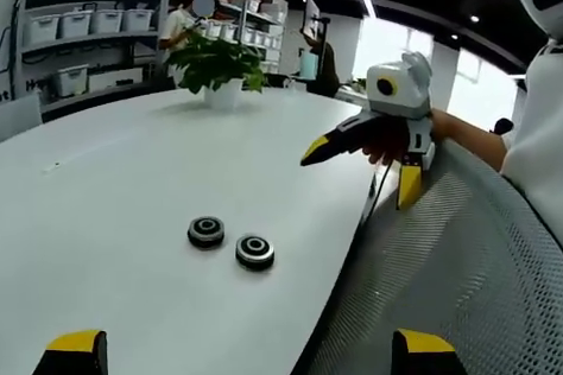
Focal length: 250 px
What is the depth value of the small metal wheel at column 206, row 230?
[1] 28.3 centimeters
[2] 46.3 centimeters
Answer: 1
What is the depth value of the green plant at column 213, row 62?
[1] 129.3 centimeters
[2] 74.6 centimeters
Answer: 2
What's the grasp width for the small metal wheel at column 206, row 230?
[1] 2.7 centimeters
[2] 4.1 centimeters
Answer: 2
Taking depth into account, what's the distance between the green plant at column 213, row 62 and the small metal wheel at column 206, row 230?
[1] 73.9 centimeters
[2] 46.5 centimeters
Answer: 1
